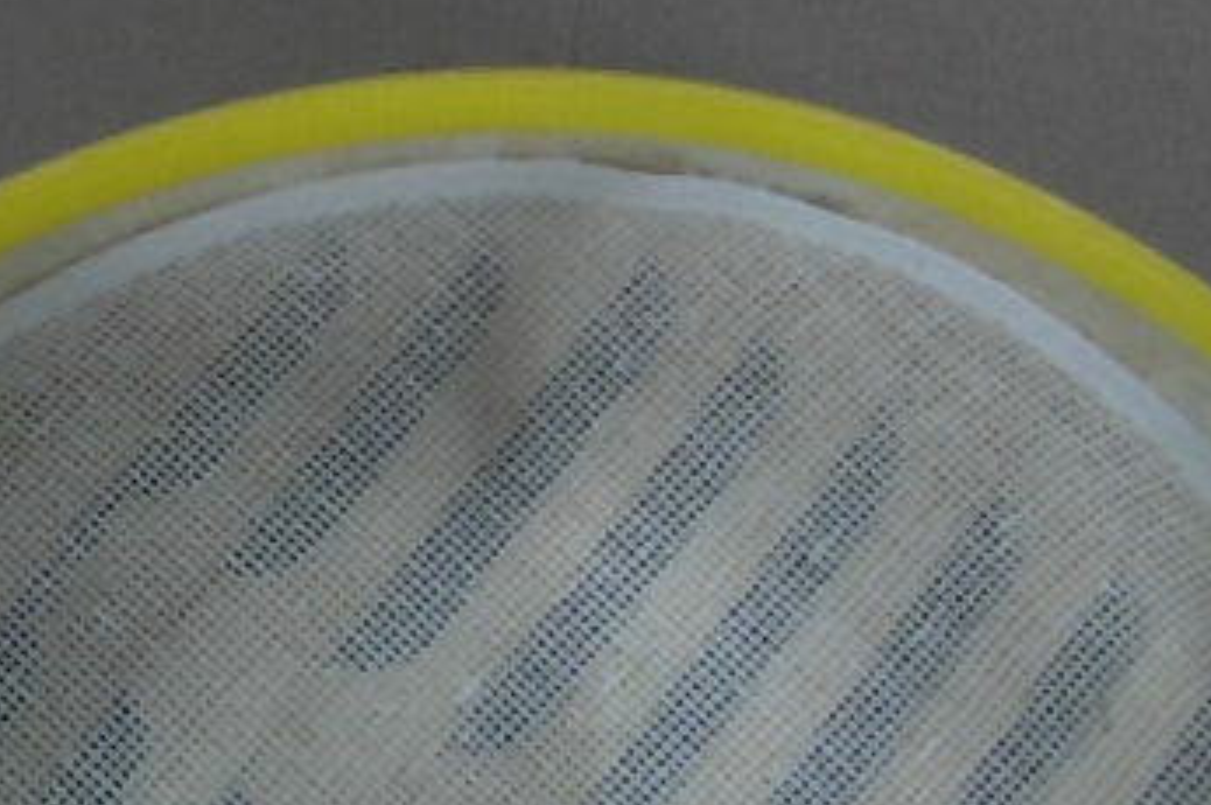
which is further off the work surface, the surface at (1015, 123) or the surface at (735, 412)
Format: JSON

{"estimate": "surface at (735, 412)"}

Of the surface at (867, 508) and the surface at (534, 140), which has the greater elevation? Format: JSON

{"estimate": "surface at (534, 140)"}

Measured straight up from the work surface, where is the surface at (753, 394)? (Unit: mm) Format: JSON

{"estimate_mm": 29}

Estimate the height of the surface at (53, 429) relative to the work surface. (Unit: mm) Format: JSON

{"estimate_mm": 30}

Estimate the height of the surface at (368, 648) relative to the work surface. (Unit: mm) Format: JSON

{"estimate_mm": 26}

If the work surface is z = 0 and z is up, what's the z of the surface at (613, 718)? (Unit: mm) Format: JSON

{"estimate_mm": 24}

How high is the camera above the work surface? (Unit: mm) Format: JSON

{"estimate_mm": 205}

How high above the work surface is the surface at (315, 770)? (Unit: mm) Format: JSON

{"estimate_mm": 25}

